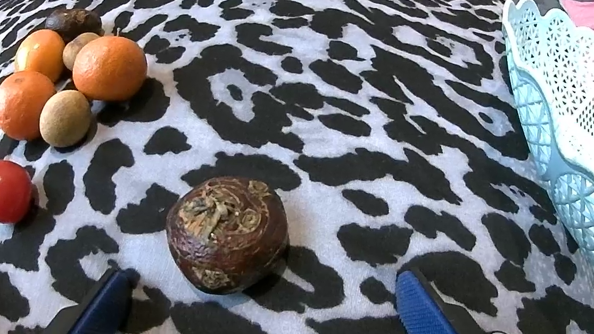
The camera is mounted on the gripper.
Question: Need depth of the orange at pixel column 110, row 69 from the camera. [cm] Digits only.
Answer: 13.7

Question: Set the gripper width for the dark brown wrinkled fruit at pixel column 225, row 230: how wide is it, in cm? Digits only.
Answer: 4.0

